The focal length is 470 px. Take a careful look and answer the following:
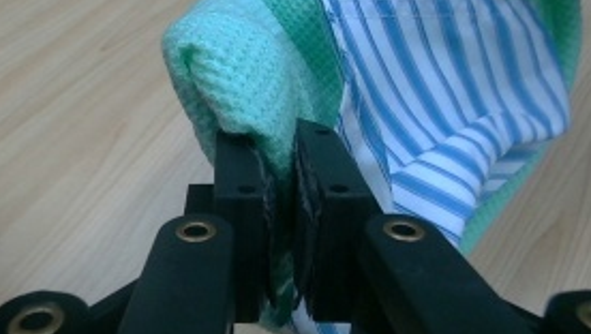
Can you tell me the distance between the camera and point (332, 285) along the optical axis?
0.083m

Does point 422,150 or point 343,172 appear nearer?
point 343,172

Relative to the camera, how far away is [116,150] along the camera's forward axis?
10.62 inches

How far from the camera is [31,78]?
11.89 inches

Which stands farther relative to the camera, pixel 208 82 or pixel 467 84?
pixel 467 84

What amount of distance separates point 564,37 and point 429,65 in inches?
2.56

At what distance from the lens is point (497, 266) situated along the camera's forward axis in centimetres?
23.9

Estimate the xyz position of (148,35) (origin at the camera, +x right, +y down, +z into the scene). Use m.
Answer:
(-0.107, -0.096, 0.329)

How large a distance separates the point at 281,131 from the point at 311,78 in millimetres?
37

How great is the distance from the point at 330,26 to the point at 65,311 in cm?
9.6

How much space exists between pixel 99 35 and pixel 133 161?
0.403 ft

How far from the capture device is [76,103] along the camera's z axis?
290mm

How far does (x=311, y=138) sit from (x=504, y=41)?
0.262ft

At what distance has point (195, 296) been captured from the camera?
0.193 ft

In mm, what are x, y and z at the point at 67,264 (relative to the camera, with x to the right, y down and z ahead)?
(-118, 51, 228)

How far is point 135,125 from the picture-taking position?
0.281 m

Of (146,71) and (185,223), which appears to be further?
(146,71)

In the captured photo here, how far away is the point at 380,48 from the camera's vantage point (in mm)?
130

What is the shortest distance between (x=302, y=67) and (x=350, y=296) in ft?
0.222

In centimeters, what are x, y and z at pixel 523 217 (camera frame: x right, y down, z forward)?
(11.7, 2.6, 25.5)

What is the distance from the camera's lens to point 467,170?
128mm

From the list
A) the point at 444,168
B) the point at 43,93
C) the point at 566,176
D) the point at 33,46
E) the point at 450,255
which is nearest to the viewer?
the point at 450,255

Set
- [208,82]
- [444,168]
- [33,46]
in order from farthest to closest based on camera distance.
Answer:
[33,46], [444,168], [208,82]
